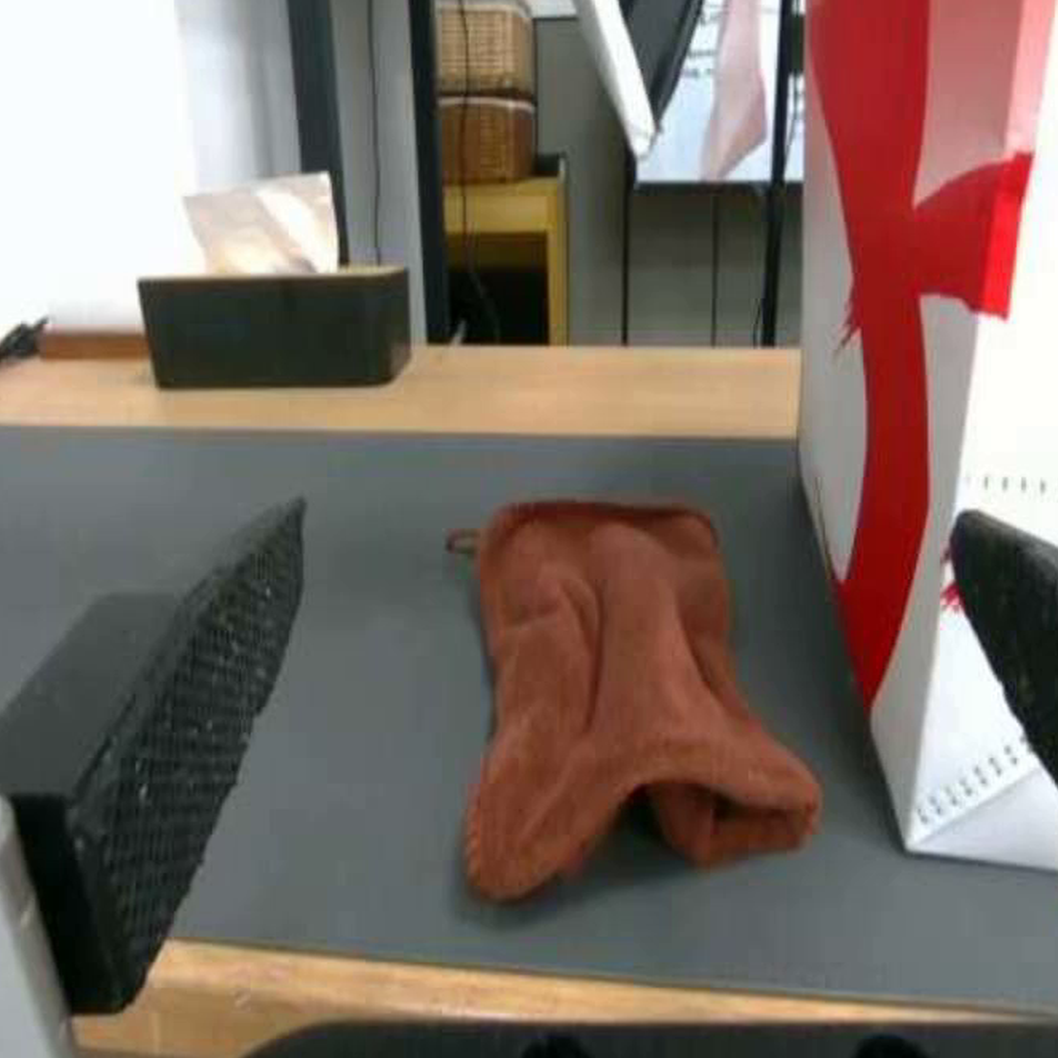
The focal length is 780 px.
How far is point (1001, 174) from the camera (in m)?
0.194
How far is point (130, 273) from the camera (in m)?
0.892
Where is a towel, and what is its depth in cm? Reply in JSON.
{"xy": [618, 702], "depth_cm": 24.7}
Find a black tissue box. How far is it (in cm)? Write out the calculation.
Pixel: (219, 327)
Edge pixels: (145, 334), (407, 325)
Size in pixels = sqrt((407 - 145)^2 + (334 - 325)^2) = 262 px
Real size ≈ 24.4 cm
Distance from the camera = focal length * real size / size in pixels = 780 * 24.4 / 262 = 72.6 cm
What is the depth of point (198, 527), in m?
0.465
